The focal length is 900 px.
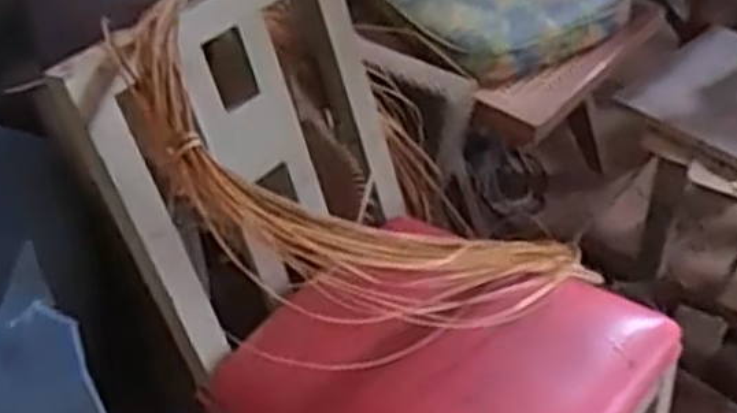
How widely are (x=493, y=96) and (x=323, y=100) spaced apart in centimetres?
33.3

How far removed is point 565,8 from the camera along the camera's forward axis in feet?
5.019

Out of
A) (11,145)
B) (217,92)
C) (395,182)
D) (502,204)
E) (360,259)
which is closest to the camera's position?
(360,259)

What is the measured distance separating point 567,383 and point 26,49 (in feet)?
3.318

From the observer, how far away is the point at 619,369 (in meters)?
1.109

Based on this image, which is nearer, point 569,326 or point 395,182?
point 569,326

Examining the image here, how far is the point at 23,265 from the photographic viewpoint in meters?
1.159

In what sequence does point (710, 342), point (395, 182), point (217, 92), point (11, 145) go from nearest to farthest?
point (217, 92), point (395, 182), point (11, 145), point (710, 342)

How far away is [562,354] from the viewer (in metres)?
1.108

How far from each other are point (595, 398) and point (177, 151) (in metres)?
0.569

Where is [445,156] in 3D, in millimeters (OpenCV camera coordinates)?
(128, -82, 1486)

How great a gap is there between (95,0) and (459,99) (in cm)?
63.5

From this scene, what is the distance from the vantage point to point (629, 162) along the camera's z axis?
1913 millimetres

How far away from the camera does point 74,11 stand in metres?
1.537

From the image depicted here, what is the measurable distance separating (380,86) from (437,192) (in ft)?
0.626

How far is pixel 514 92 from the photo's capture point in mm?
1470

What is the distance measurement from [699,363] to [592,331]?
25.63 inches

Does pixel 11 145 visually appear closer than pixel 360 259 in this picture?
No

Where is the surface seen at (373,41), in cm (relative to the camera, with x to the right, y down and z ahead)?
(0.9, -26.2, 144.0)

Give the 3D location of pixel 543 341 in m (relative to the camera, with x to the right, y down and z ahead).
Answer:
(0.218, 0.169, 1.117)

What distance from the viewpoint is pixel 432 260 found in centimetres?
107.4

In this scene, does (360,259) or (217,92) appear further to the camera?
(217,92)

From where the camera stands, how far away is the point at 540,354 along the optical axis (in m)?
1.104
